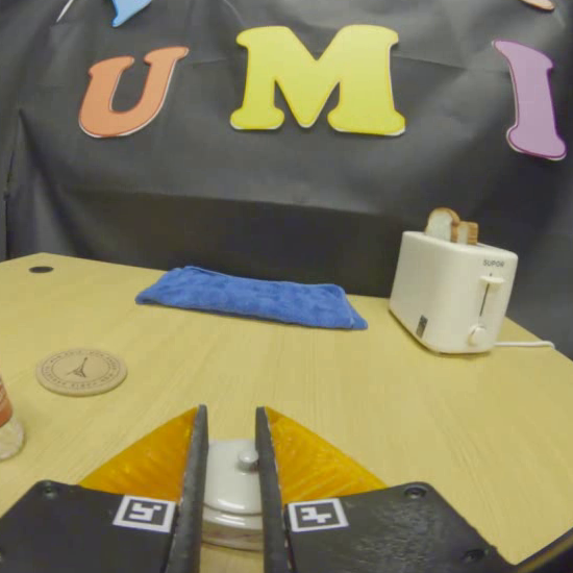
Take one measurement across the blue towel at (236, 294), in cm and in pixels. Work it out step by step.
Actual span ≈ 34.3 cm
Edge pixels: (154, 284), (353, 309)
Span in the image = √((353 − 154)² + (309 − 284)²) = 201 px
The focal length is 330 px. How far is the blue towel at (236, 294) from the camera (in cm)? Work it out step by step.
Depth = focal length × actual span ÷ span in the image = 330 × 34.3 ÷ 201 = 56.3 cm
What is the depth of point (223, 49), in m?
0.640
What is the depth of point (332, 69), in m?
0.551
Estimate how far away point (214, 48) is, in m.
0.649
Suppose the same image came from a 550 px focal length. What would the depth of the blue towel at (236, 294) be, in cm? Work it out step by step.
Depth = focal length × actual span ÷ span in the image = 550 × 34.3 ÷ 201 = 93.9 cm
